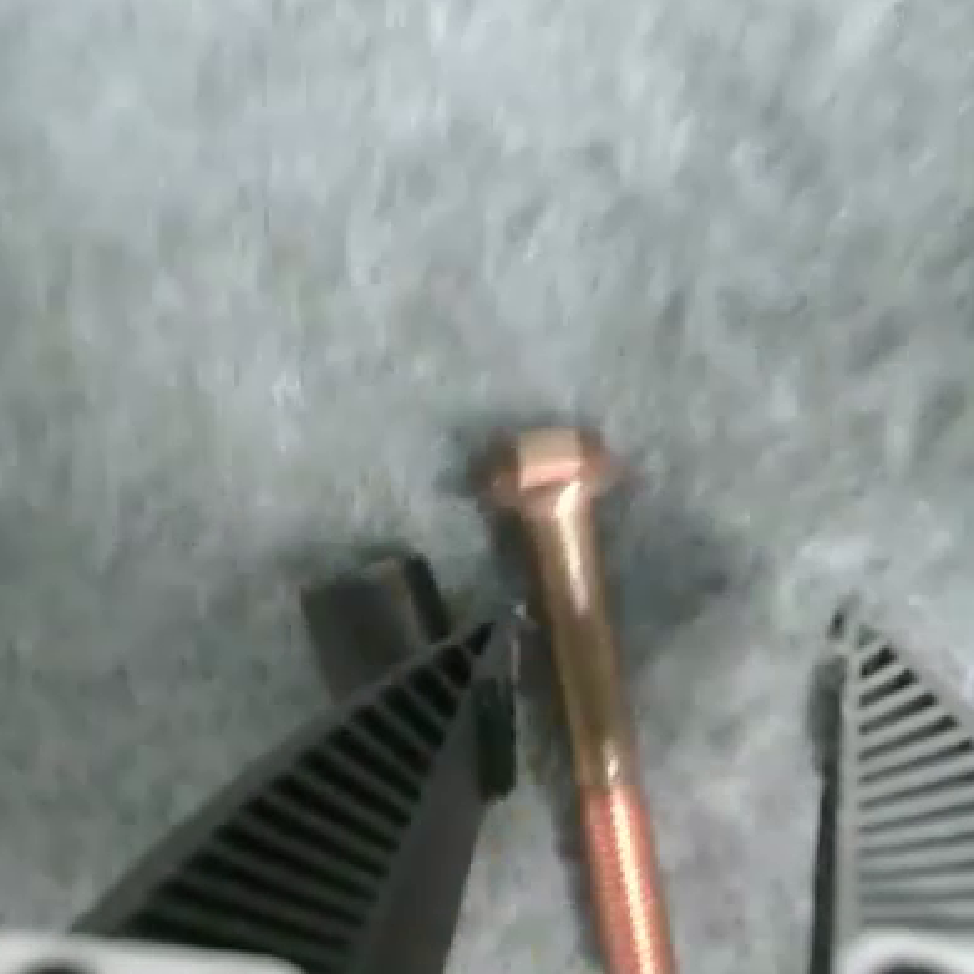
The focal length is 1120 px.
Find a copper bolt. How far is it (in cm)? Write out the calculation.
Position in the image: (576, 691)
Edge pixels: (536, 428), (670, 970)
Span in pixels = √((670 - 536)² + (970 - 428)²) = 558 px
True span ≈ 7.0 cm
Depth = focal length × true span / span in pixels = 1120 × 7.0 / 558 = 14.1 cm
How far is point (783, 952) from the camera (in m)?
0.14
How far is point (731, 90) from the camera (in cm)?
14.9
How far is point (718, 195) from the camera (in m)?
0.15
